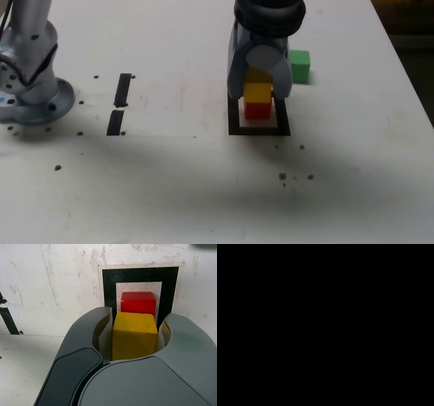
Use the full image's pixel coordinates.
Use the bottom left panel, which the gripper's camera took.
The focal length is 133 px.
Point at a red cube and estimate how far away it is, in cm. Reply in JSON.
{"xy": [138, 302], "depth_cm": 14.8}
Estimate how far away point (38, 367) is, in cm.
29.3
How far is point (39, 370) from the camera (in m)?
0.30
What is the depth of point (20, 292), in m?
0.21
